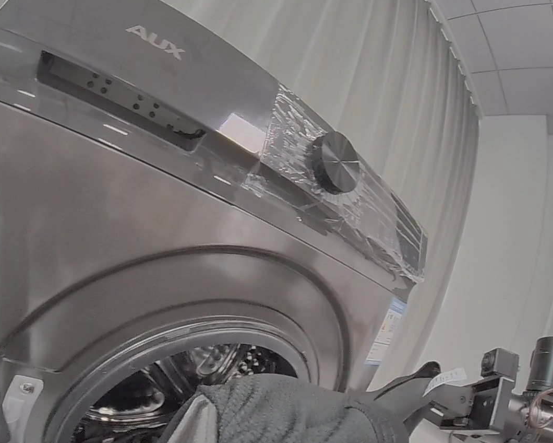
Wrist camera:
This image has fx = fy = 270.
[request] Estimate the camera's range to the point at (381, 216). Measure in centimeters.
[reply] 33.5
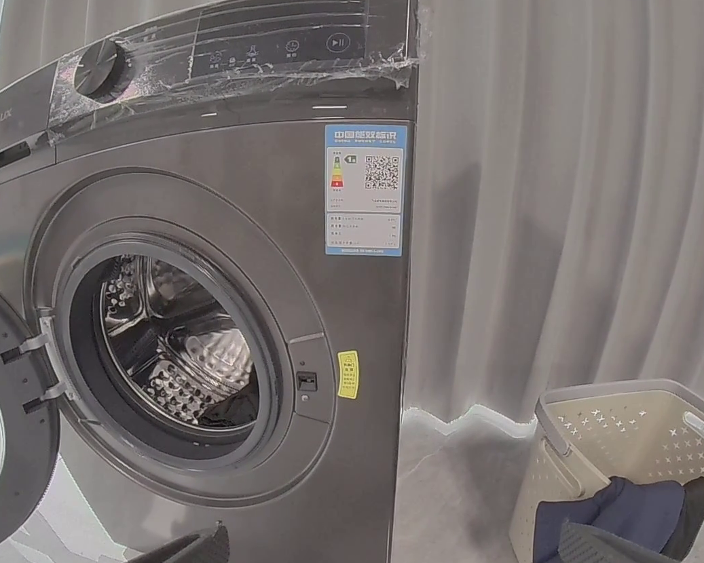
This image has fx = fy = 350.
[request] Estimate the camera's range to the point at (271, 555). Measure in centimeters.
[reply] 45.7
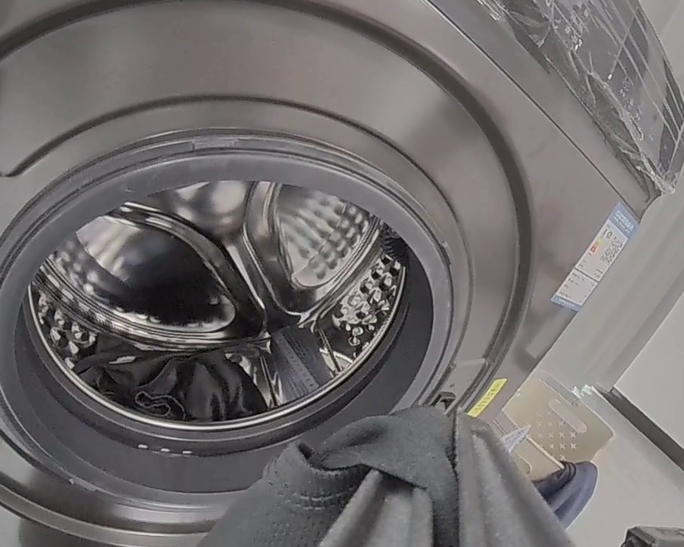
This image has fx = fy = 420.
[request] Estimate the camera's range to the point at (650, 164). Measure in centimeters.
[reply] 28.8
